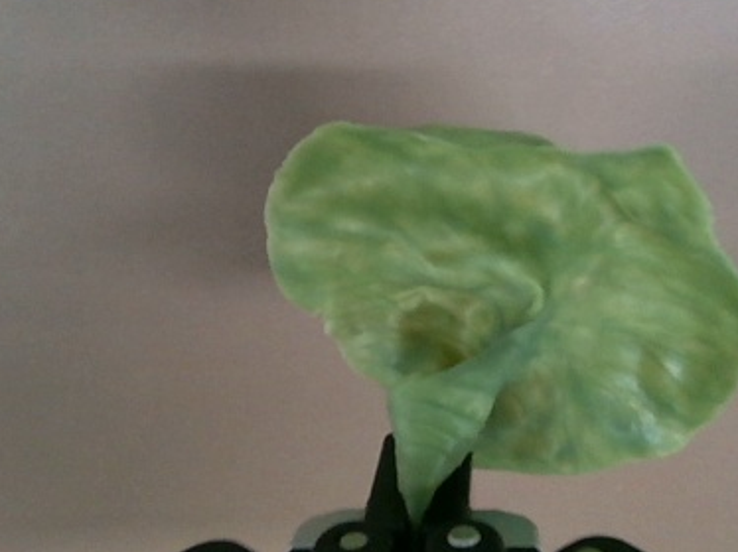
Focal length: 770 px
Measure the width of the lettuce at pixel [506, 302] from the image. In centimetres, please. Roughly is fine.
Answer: About 8 centimetres, judging by the image.
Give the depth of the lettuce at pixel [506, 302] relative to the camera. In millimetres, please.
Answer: The camera is 144 millimetres from the lettuce at pixel [506, 302].
